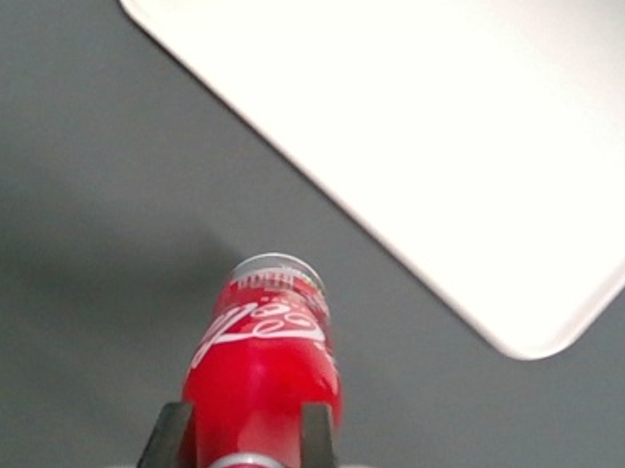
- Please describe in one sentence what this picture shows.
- A red can with white script lettering is positioned between the jaws of a gripper above a grey surface, with a white, round-cornered, tray-like object at the upper right.
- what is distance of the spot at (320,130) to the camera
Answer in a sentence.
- Along the camera's viewing axis, the spot at (320,130) is 39.1 centimetres out.
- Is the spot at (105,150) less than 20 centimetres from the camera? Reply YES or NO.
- NO
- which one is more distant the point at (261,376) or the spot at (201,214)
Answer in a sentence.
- Of the point at (261,376) and the spot at (201,214), the more remote from the camera is the spot at (201,214).
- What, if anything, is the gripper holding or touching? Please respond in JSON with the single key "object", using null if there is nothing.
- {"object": "red soda can"}
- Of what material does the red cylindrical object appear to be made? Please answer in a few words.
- Metal, probably aluminium.
